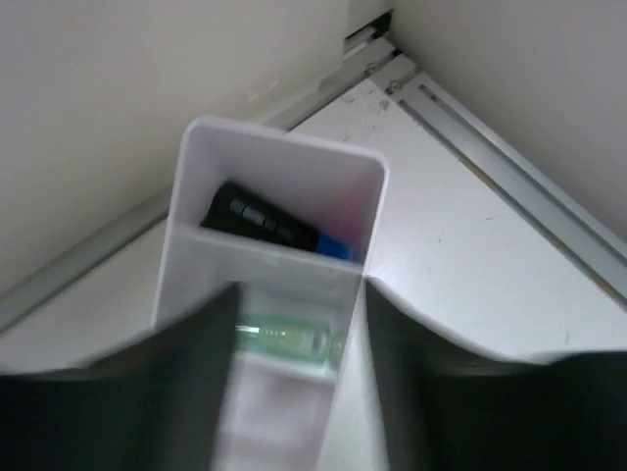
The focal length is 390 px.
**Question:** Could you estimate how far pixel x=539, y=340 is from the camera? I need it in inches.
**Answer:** 11.1

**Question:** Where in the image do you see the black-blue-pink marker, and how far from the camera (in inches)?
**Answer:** x=260, y=221, 9.2 in

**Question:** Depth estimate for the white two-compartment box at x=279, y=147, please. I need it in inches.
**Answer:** 7.3

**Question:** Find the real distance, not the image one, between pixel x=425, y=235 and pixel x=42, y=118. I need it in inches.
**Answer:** 10.4

